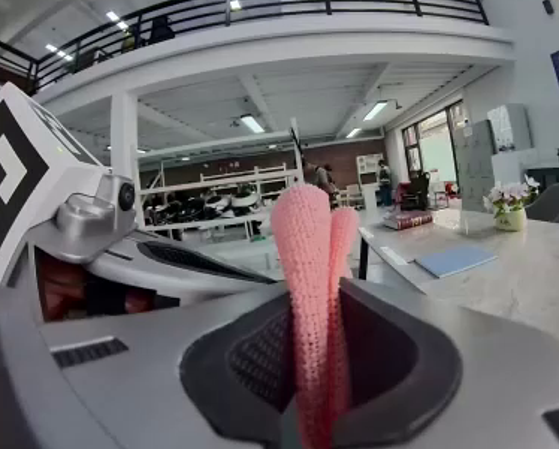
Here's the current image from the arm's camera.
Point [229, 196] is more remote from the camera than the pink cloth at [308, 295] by 2.66 metres.
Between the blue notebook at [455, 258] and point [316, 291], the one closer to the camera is point [316, 291].
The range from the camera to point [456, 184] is 3.95 metres.
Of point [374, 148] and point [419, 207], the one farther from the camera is point [374, 148].
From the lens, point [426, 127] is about 4.18 metres away.
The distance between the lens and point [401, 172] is 4.89 metres.
